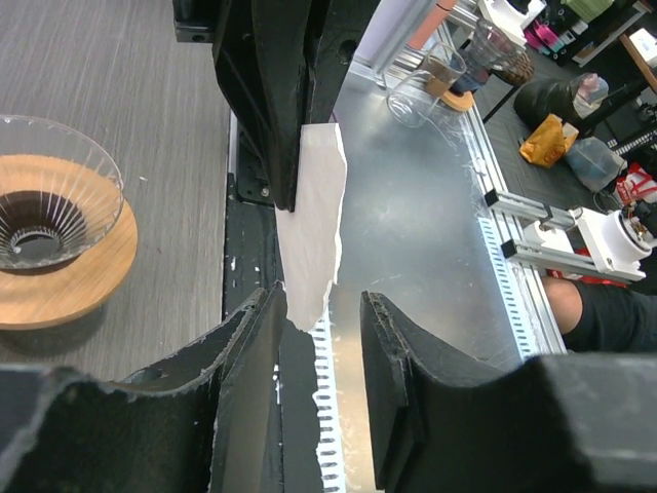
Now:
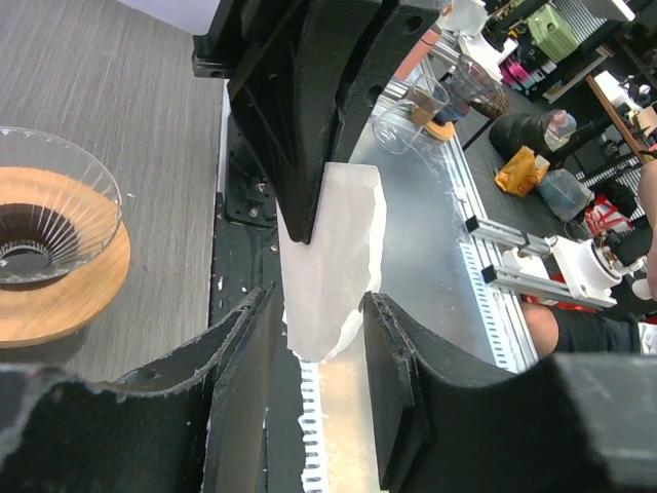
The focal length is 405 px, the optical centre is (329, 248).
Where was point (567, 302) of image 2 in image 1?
[592, 276]
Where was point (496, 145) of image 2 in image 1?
[521, 114]
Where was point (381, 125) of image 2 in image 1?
[396, 98]
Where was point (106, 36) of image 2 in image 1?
[113, 18]
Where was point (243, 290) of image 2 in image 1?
[256, 270]
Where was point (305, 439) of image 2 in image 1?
[319, 414]
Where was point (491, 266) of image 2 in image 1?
[511, 240]
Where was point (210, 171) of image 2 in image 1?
[221, 151]
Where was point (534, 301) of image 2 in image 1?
[558, 275]
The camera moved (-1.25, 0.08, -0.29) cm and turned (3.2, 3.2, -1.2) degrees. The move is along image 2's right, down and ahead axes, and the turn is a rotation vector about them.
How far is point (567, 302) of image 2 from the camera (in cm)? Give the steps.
In image 1: (592, 276)
Lens distortion: small
With the camera's turn undone = (592, 276) rotated by (-3.2, -3.2, 1.2) degrees = (561, 303)
Parallax in x = 561 - 567 = -6 px, too small to triangulate
Depth by eye: about 86.5 cm
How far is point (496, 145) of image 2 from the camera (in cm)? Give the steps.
In image 1: (521, 114)
Lens distortion: small
With the camera's turn undone = (521, 114) rotated by (-3.2, -3.2, 1.2) degrees = (494, 145)
Parallax in x = 494 - 496 = -2 px, too small to triangulate
Depth by eye: about 327.7 cm
